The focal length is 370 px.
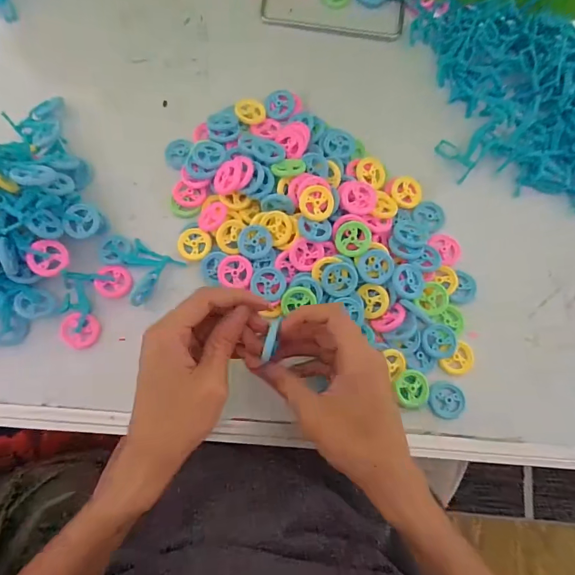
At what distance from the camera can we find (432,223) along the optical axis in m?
0.352

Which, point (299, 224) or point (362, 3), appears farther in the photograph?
point (362, 3)

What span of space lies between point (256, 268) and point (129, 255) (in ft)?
0.370

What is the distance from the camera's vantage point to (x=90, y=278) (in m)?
0.301

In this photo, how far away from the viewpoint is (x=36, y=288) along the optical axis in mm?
287

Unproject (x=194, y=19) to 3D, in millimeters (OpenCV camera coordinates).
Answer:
(-100, -281, 389)

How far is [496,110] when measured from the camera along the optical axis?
0.373 meters

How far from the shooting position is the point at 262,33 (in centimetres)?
40.6

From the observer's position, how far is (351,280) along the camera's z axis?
31.5 centimetres

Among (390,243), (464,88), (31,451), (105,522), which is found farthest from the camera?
(31,451)

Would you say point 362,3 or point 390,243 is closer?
point 390,243

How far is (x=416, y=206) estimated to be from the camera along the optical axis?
352mm

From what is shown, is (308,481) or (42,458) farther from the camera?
(42,458)

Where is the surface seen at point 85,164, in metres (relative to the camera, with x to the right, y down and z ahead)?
(-0.186, -0.112, 0.326)

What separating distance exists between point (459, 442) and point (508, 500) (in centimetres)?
67.2

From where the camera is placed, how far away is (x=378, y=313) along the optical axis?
0.317 meters

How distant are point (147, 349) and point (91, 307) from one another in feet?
0.384

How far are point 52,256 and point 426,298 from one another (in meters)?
0.313

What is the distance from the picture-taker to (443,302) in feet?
1.069

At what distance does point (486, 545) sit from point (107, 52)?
1063 millimetres

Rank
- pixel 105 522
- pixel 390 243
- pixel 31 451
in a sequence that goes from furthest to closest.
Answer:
pixel 31 451 > pixel 390 243 > pixel 105 522

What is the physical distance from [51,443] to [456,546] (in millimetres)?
575

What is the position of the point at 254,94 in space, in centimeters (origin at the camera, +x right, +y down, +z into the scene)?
(-3.9, -21.8, 42.2)
